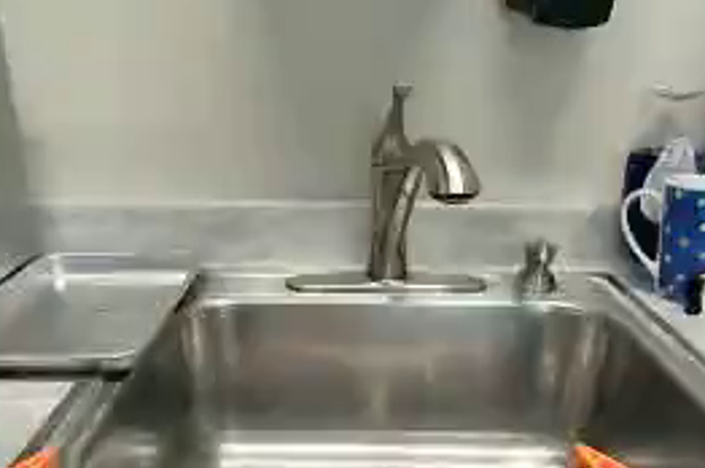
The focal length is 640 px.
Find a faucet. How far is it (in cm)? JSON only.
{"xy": [413, 154], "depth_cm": 67.5}
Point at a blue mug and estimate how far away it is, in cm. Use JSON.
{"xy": [700, 213], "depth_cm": 74.9}
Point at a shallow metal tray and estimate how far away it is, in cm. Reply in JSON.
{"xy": [79, 316], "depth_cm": 77.0}
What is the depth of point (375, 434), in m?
0.857
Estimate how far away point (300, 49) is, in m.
0.843
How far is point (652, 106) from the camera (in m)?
0.854
